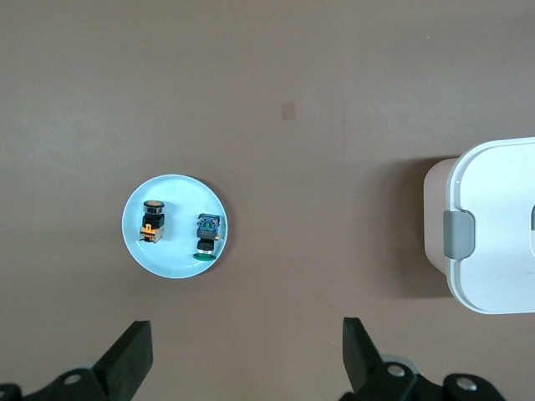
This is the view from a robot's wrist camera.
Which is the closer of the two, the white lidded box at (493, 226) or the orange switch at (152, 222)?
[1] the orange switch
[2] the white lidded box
[2] the white lidded box
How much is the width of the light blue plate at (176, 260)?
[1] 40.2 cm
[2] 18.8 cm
[2] 18.8 cm
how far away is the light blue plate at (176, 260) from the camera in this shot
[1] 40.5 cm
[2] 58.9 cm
[2] 58.9 cm
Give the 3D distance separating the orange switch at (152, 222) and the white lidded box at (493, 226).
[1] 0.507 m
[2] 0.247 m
[1] 0.507 m
